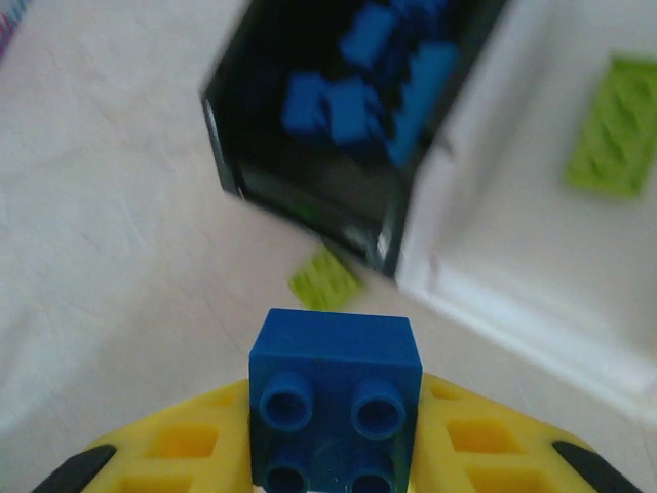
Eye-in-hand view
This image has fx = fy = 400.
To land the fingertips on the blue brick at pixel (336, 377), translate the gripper 0.001m right, 0.018m up and 0.011m back.
